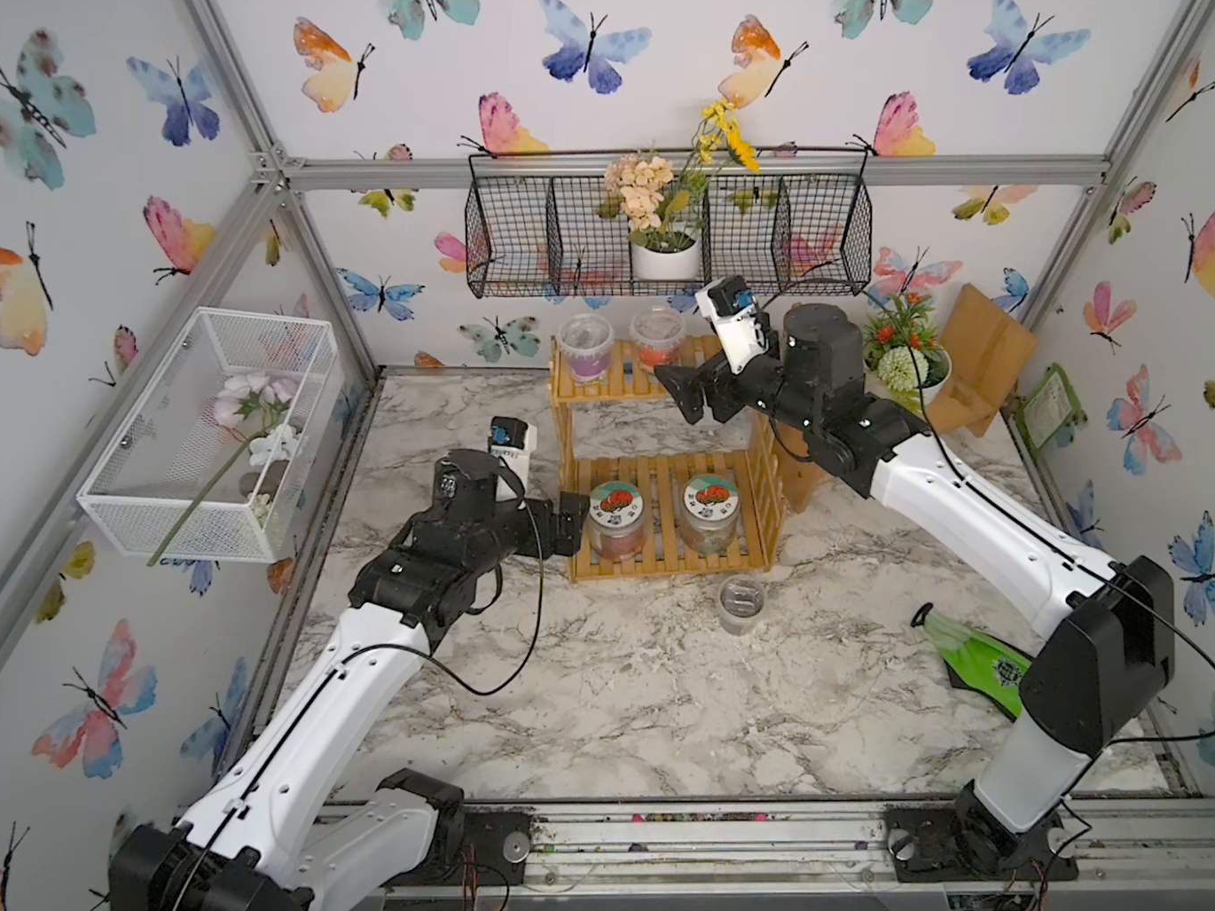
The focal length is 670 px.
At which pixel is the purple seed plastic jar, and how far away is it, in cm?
(586, 340), 79.9 cm
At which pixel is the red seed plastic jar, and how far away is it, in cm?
(655, 334), 80.2 cm
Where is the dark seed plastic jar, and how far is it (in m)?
(741, 599), 0.888 m
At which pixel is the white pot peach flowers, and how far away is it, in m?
(663, 208), 0.878 m
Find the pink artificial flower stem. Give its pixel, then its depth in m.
(254, 404), 0.758 m
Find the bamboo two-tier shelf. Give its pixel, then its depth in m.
(706, 512), 0.919 m
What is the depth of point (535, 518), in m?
0.695
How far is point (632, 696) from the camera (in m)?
0.863
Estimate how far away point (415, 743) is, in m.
0.834
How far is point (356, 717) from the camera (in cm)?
46.7
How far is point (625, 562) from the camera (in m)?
0.960
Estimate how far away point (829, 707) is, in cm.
85.8
